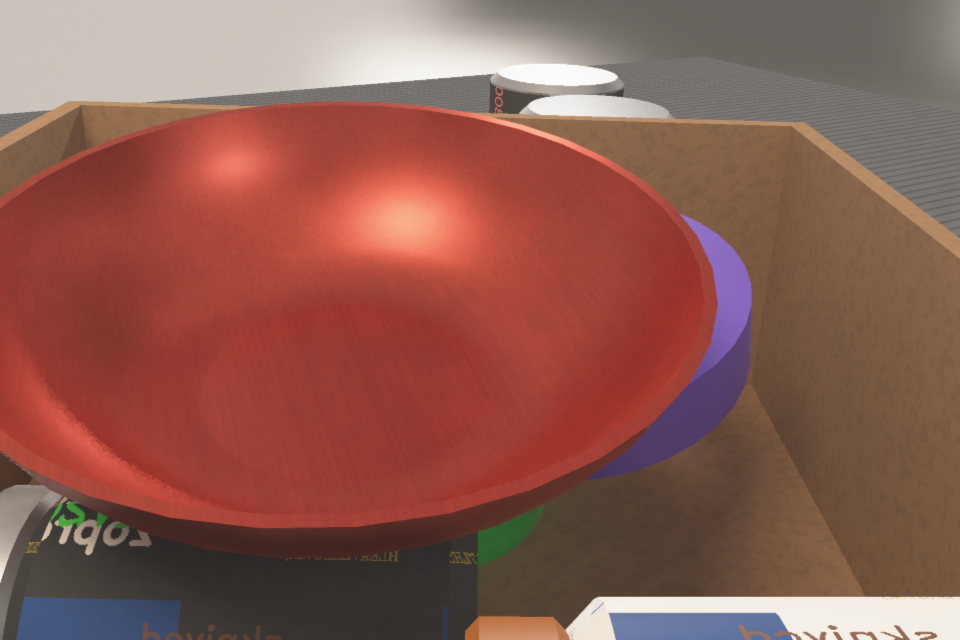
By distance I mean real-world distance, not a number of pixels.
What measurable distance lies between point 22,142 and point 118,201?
102 millimetres

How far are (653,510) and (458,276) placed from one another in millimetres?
125

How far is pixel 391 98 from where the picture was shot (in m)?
4.903

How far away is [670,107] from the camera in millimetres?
4905

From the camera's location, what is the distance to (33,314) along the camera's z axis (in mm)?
238

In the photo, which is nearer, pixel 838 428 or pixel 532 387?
pixel 532 387

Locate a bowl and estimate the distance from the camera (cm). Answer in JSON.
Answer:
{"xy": [338, 325], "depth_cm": 27.6}

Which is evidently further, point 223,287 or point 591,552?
point 591,552

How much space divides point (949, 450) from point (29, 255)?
0.790 feet

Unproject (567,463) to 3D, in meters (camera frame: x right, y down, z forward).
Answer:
(0.015, 0.025, 0.176)

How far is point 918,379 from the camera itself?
0.932ft

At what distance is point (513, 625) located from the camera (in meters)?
0.143

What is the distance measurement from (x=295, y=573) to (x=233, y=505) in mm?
20

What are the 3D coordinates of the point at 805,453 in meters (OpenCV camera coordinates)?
(0.122, 0.050, 0.376)

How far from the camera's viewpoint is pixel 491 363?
0.867 ft

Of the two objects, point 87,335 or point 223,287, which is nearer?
point 87,335

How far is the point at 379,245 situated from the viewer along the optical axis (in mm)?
298

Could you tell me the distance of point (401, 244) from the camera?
0.298m
